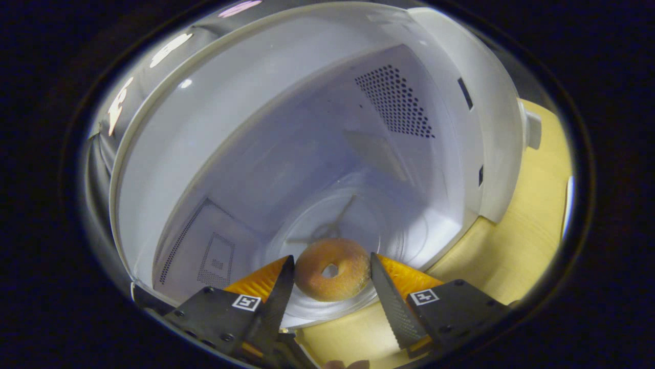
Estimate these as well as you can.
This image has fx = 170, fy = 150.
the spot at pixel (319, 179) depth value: 29 centimetres
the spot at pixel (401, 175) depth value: 17 centimetres
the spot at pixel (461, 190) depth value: 10 centimetres
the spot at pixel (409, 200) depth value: 18 centimetres
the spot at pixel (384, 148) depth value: 16 centimetres
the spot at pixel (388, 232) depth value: 17 centimetres
